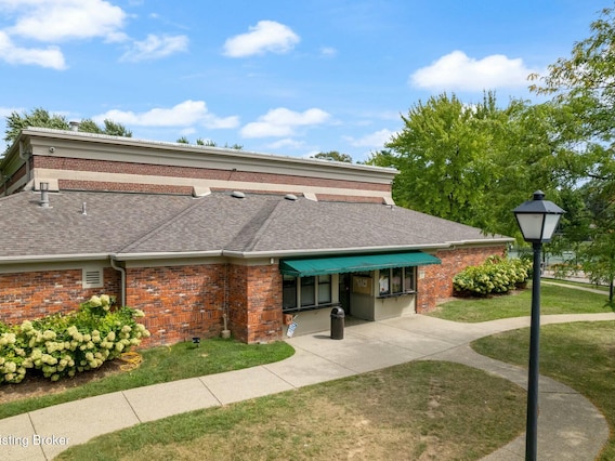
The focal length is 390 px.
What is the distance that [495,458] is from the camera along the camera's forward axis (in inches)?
252

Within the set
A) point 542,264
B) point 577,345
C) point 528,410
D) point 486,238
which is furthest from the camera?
point 542,264

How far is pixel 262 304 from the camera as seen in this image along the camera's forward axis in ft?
40.3

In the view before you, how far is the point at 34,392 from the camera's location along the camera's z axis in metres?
8.61

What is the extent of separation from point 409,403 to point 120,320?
23.8 feet

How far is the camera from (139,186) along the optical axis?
16.4m

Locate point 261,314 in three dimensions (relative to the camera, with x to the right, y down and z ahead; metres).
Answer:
(-1.46, 2.64, 12.26)

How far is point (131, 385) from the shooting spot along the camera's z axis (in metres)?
9.07

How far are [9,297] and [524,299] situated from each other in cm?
2202

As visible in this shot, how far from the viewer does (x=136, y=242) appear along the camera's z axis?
1163 cm

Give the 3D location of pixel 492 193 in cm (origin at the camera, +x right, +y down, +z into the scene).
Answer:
(525, -106, 1131)

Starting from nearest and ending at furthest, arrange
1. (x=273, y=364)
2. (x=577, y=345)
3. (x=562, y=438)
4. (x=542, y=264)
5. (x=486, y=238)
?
(x=562, y=438), (x=273, y=364), (x=577, y=345), (x=486, y=238), (x=542, y=264)

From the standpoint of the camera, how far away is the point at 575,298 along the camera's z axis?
2134 cm

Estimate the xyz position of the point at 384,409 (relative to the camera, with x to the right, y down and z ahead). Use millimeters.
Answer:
(1578, 3670, 8054)

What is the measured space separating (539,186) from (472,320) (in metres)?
8.47

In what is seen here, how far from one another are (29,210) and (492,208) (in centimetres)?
1423

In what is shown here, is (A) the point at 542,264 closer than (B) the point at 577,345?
No

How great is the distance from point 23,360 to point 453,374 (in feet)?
33.3

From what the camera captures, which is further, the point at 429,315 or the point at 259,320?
the point at 429,315

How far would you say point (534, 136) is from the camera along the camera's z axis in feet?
30.9

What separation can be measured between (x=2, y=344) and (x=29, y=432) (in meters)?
2.28

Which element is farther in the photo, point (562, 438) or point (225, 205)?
point (225, 205)

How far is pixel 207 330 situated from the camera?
12.6 meters
